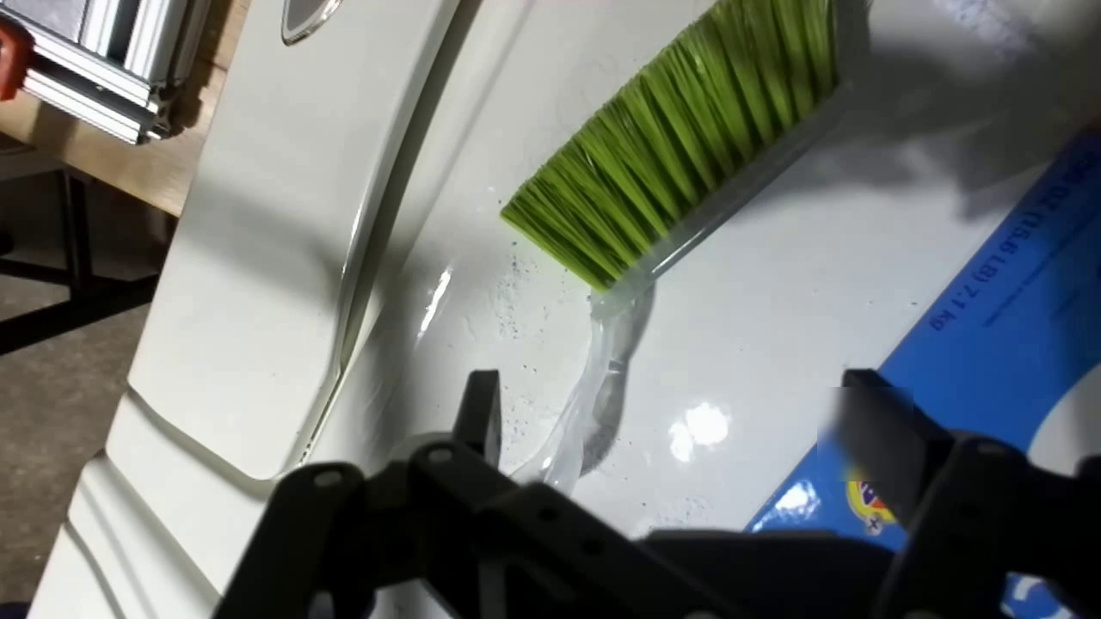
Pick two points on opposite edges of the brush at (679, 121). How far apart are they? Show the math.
True span ≈ 4.9 cm
Edge pixels: (638, 73), (730, 180)
Span in pixels = √((730 − 638)² + (180 − 73)²) = 141 px
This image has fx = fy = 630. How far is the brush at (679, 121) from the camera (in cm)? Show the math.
Depth = focal length × true span / span in pixels = 630 × 4.9 / 141 = 21.9 cm
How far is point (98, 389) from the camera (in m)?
1.33
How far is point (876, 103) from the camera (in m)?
0.25
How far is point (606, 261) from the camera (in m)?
0.24
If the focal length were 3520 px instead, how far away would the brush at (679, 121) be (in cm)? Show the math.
Depth = focal length × true span / span in pixels = 3520 × 4.9 / 141 = 122.3 cm
